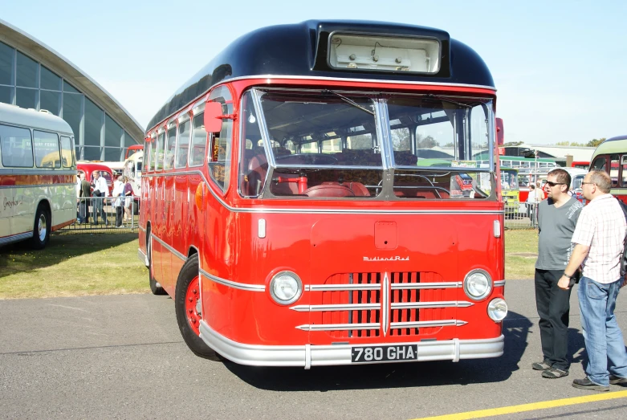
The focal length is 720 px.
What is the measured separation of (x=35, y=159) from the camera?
1733 centimetres

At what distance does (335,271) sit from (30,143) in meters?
13.4

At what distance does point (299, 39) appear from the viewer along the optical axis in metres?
5.97

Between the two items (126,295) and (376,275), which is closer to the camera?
(376,275)

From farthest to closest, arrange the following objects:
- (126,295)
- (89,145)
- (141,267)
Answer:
(89,145) → (141,267) → (126,295)

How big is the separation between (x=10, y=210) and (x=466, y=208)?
1234 centimetres

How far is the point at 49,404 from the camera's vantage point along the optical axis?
5.70 m

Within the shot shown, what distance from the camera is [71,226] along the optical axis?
22984 millimetres

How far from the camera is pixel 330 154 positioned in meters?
6.09

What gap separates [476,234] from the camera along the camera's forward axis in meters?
6.12

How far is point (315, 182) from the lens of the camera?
19.3ft

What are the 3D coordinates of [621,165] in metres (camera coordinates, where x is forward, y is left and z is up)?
(19.70, -8.48, 1.24)

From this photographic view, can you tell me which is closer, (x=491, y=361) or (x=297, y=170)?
(x=297, y=170)

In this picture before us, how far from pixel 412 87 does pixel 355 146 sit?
2.35 ft

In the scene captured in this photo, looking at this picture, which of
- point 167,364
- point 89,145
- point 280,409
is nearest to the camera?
point 280,409

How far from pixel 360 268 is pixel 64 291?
7.11 m

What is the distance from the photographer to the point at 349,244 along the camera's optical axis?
5.80 m

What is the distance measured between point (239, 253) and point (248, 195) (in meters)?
0.47

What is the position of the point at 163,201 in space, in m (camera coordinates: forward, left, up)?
(9.77, 2.05, 0.11)

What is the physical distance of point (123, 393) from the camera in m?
6.03

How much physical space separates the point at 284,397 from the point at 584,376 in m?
2.99

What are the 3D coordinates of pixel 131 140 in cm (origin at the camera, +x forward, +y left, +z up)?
(5509, 1401, 537)
